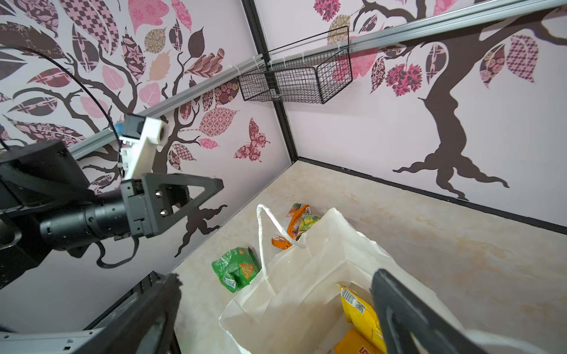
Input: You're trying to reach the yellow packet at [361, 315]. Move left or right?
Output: right
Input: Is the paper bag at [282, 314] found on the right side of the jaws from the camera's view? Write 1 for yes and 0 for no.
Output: 1
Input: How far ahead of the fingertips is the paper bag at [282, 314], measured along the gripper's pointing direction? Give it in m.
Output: 0.126 metres
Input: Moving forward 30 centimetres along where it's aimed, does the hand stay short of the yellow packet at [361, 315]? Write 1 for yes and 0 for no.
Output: 0
